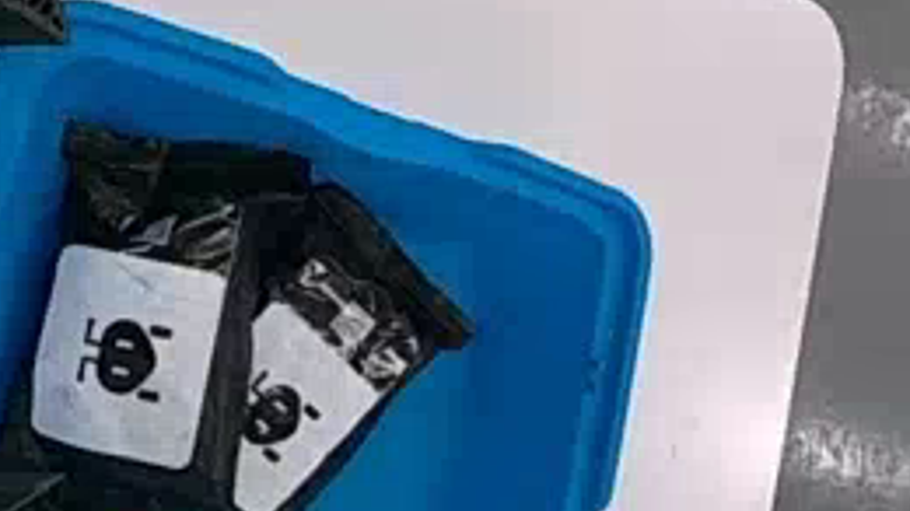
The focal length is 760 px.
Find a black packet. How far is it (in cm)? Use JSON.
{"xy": [180, 208], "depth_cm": 25.7}
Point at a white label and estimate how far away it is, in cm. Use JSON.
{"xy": [127, 334], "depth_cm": 24.1}
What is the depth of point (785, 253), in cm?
43.4
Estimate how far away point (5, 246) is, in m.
0.220
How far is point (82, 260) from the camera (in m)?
0.245
